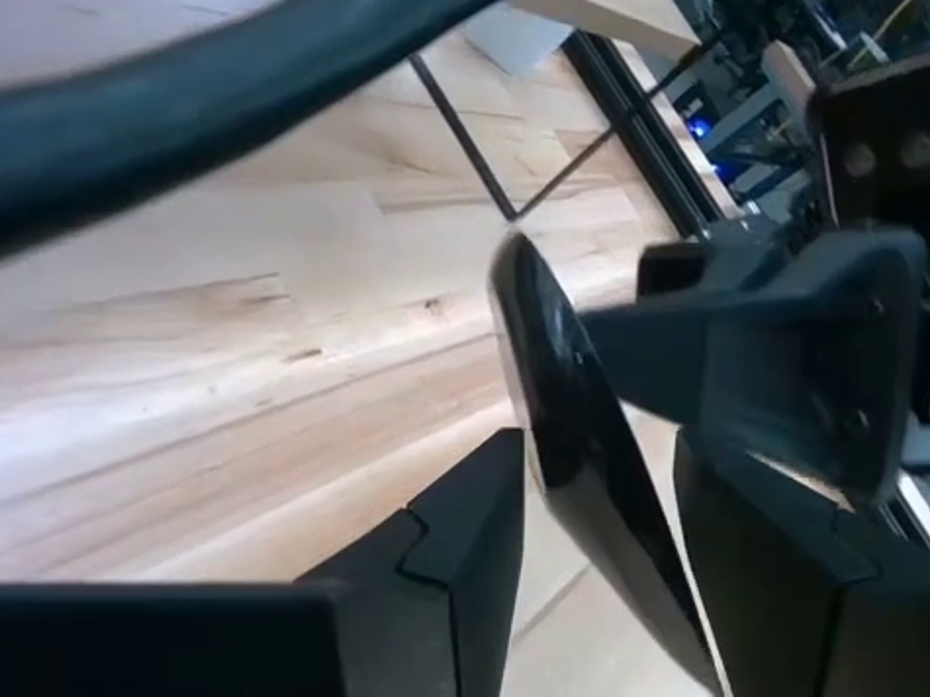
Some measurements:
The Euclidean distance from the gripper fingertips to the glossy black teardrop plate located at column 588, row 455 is 1 cm.
